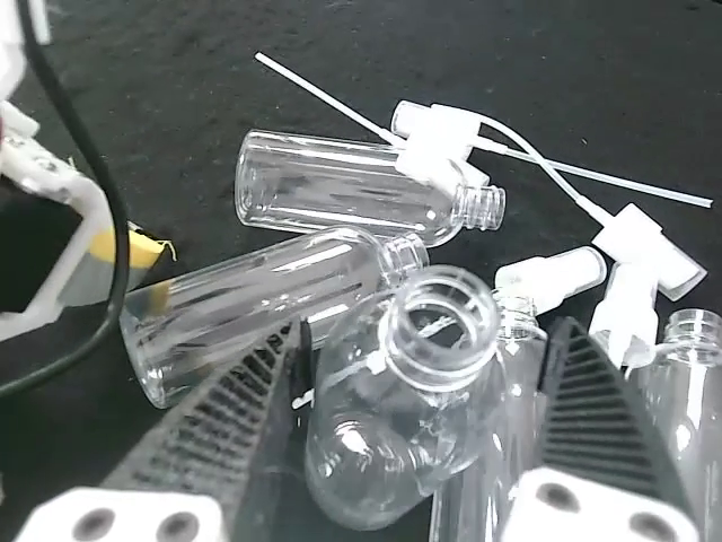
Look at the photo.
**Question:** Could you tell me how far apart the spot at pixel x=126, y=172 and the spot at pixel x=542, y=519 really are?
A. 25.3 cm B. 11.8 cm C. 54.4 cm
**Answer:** A

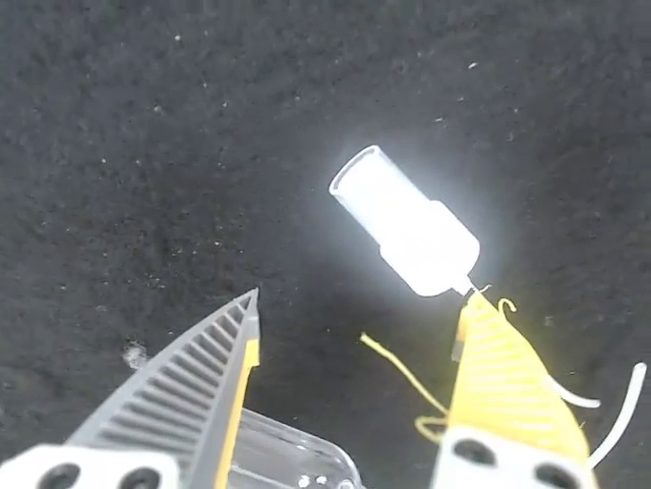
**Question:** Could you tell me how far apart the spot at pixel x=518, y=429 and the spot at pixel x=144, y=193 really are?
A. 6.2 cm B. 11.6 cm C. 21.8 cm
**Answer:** B

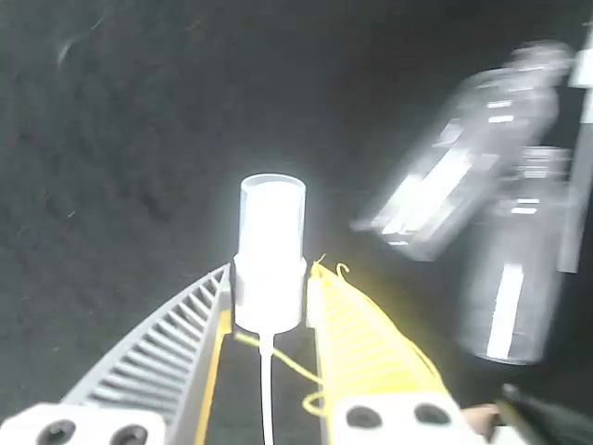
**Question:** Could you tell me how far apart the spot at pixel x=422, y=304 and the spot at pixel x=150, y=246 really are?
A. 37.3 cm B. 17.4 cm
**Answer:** B

